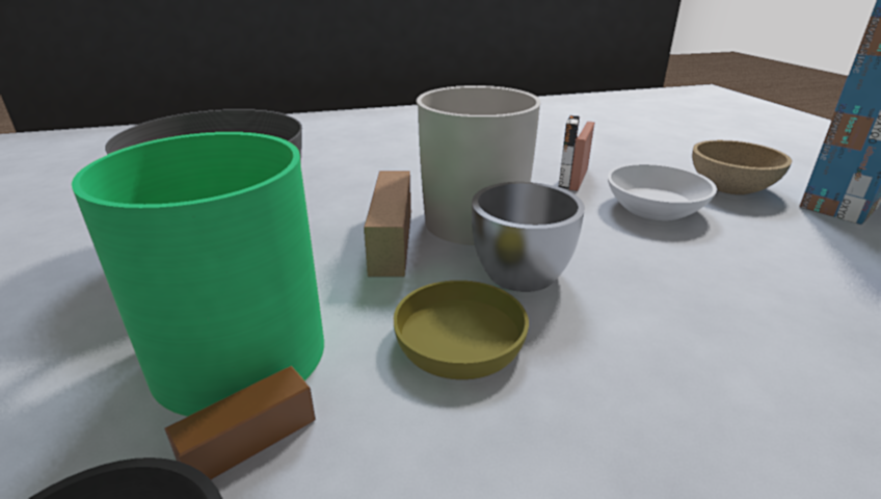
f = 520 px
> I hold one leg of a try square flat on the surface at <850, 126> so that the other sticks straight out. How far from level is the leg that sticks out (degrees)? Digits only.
0
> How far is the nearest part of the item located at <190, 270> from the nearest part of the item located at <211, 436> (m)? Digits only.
0.005
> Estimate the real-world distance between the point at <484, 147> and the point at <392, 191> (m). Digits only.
0.079
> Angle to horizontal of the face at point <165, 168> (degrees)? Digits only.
90
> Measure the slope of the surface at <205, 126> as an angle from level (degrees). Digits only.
81
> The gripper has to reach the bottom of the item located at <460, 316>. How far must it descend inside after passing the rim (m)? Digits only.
0.012
